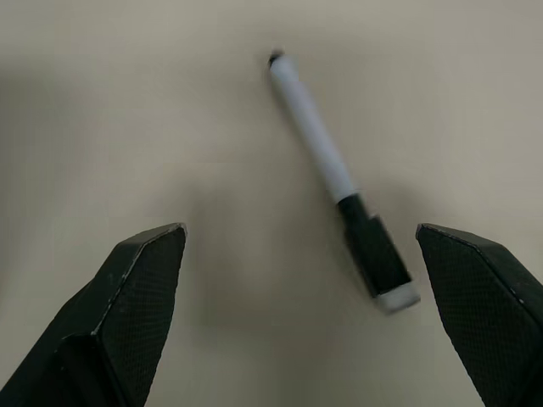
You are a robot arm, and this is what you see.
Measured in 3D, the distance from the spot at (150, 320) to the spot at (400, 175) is 10 cm.
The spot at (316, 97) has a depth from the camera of 14 cm.
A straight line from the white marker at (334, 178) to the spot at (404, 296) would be 5 cm long.
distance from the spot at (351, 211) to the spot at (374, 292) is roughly 3 cm
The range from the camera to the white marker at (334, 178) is 13 cm.
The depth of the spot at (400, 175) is 13 cm.
